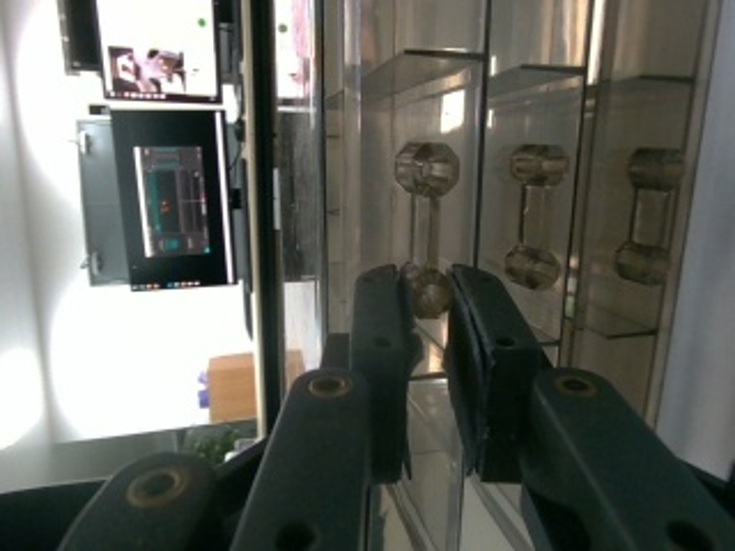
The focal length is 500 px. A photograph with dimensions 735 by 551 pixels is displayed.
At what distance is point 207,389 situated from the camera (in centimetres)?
359.7

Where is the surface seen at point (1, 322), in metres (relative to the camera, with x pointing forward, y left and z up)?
(3.246, 2.368, -0.306)

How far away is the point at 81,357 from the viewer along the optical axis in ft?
11.805

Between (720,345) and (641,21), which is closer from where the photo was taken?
(641,21)

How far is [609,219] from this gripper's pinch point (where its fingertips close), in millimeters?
63

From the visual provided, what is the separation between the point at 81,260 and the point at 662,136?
152.20 inches

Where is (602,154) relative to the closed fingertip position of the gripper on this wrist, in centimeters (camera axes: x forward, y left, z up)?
(0.4, -4.4, 3.6)

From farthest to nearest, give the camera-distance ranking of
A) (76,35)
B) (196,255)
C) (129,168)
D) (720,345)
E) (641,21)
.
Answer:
1. (76,35)
2. (196,255)
3. (129,168)
4. (720,345)
5. (641,21)

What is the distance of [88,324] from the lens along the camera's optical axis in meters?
3.542

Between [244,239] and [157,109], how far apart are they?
474 millimetres

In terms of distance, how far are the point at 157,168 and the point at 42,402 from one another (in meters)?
2.963

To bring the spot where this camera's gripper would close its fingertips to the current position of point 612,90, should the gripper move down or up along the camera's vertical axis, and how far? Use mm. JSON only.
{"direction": "up", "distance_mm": 49}

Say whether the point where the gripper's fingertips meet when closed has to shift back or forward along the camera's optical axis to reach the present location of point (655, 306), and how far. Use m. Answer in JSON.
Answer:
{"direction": "forward", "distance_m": 0.031}

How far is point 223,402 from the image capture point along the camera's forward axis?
3.542 meters

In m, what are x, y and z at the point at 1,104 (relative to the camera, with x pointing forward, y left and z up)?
(3.191, 2.327, 1.087)

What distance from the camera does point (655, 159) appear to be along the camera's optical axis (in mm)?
131

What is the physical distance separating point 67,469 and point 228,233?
3.192 meters

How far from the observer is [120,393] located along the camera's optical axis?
3709 millimetres

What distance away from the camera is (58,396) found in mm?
3660

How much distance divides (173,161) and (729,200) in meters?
1.624

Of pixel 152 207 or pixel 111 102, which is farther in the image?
pixel 152 207

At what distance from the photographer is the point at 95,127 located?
3.165 meters

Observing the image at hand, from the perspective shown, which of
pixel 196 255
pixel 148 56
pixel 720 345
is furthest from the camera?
pixel 196 255

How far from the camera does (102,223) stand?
3360 millimetres

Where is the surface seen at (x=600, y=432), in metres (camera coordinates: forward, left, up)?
(0.062, -0.030, -0.020)

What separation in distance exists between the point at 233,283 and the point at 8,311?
244.1cm

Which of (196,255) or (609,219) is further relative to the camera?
(196,255)
